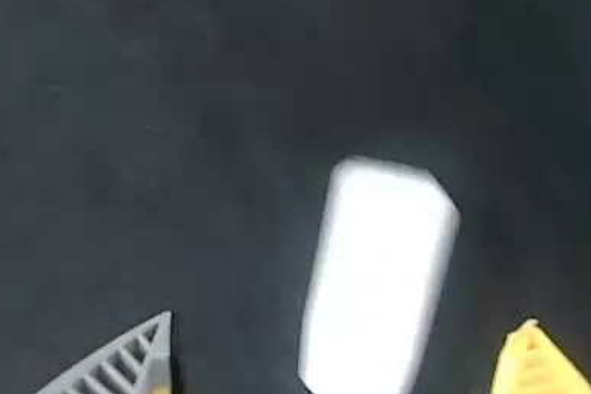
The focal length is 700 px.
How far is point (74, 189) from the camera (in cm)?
18.6
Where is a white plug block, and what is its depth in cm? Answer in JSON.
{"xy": [390, 216], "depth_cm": 16.9}
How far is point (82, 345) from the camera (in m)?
0.187
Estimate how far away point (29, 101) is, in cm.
18.7
